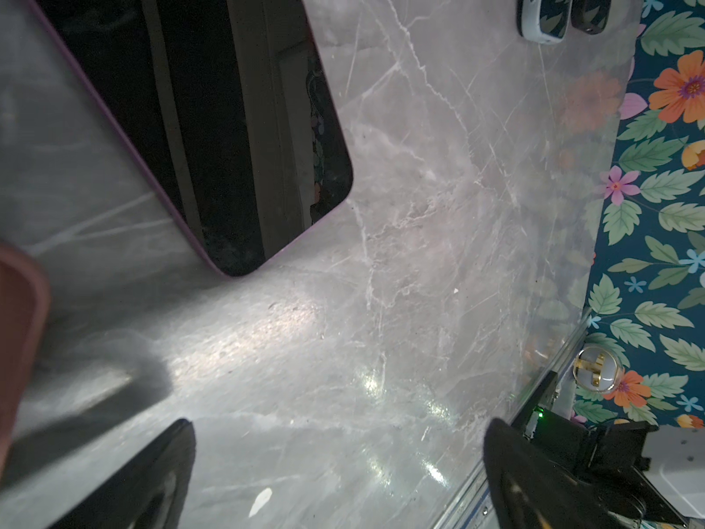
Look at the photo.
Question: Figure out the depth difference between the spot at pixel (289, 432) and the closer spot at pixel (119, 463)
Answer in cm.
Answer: ~4.8 cm.

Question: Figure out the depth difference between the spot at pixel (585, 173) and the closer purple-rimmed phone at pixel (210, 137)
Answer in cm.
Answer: ~30.9 cm.

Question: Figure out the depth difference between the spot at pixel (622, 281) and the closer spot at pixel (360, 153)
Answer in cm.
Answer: ~43.4 cm.

